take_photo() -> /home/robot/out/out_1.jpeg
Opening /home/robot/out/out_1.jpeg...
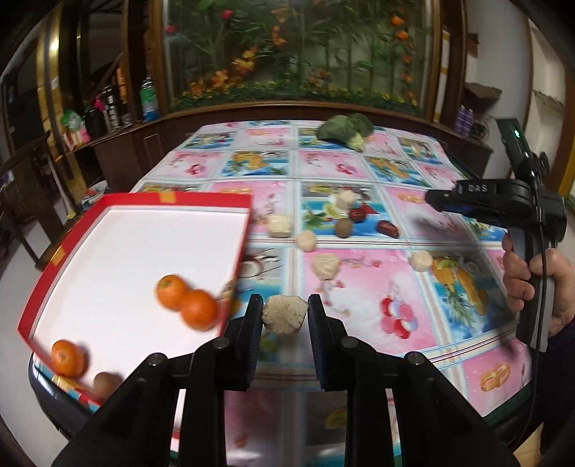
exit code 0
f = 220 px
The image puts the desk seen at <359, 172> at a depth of 377 millimeters.
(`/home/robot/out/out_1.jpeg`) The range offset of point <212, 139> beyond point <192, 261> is 304 millimeters.
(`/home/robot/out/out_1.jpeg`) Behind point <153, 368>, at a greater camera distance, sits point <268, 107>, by 1049 millimeters.
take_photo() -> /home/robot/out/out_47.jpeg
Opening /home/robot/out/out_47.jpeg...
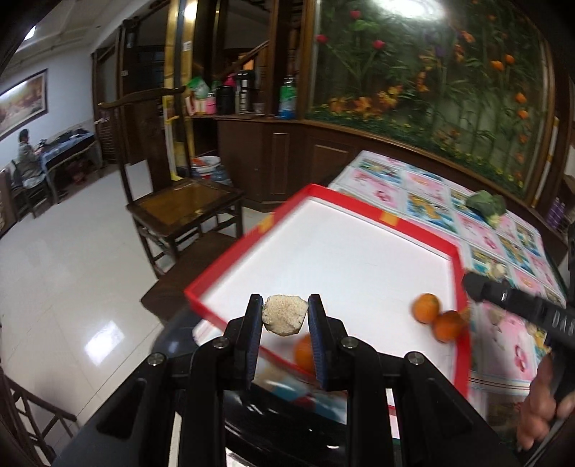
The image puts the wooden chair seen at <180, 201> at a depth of 863 millimeters.
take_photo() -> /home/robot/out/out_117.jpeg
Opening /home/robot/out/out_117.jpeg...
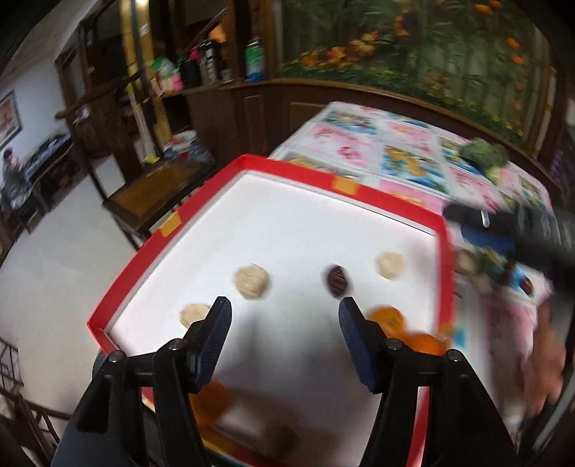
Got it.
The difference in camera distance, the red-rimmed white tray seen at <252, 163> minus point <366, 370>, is 197 millimeters.
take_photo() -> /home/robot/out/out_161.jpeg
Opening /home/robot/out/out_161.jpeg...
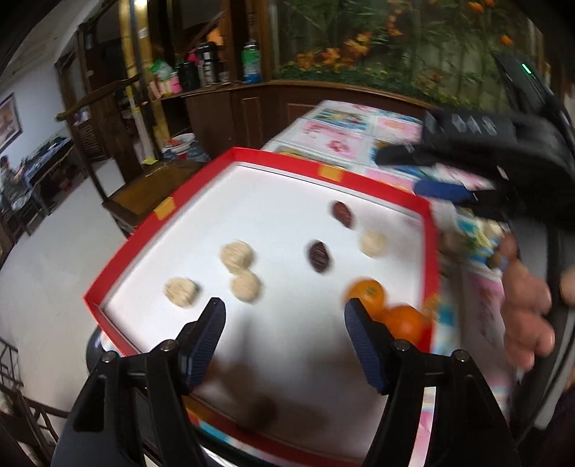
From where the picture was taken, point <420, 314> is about 127 millimeters away.
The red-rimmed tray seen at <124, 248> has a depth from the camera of 166 millimeters.
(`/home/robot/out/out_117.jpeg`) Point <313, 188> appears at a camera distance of 254 millimeters.
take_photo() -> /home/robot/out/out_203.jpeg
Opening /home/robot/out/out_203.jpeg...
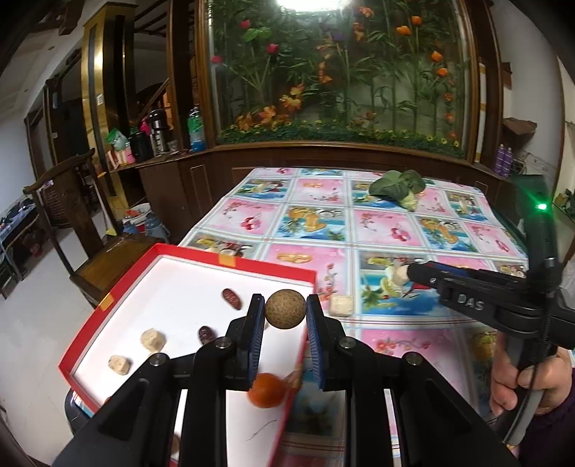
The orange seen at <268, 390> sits 150 millimeters from the camera.
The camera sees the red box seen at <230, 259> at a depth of 295 millimeters.
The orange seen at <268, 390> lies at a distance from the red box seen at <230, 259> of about 184 millimeters.
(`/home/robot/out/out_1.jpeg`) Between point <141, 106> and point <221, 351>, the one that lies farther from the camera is point <141, 106>.
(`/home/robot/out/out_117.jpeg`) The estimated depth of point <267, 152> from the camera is 1472 millimeters.
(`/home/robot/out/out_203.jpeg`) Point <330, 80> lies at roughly 1024 millimeters from the camera.
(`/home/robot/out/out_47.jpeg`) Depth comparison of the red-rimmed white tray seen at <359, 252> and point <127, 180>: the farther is point <127, 180>.
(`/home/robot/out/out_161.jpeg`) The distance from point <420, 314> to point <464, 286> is 97 millimeters.
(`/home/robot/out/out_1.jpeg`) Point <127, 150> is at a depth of 1096 millimeters.
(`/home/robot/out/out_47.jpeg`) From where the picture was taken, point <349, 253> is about 263 millimeters away.
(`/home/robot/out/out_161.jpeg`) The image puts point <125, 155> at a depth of 754 millimeters.
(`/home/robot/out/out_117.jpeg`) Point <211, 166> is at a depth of 846 millimeters.
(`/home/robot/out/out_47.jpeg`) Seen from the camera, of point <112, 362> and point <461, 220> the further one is point <112, 362>.
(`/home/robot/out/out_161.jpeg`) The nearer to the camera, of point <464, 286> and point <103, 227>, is point <464, 286>.
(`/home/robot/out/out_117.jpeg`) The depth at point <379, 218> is 230 millimeters.
